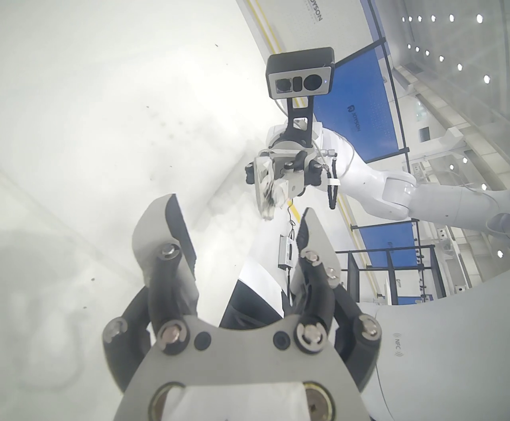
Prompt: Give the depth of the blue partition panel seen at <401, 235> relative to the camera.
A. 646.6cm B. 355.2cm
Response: B

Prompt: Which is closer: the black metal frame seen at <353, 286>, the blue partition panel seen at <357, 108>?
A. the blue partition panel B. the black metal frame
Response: B

